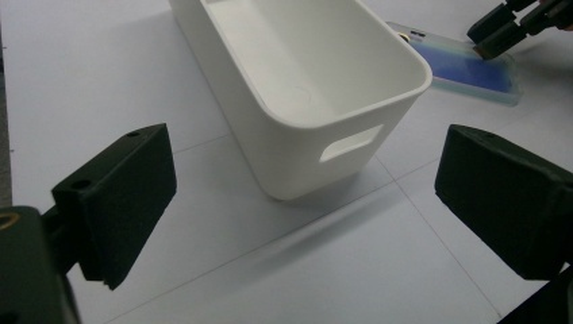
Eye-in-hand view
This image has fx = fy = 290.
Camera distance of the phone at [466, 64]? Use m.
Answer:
0.315 m
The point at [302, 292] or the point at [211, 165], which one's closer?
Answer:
the point at [302, 292]
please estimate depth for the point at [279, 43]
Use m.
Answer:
0.299 m
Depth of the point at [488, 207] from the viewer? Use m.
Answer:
0.080 m
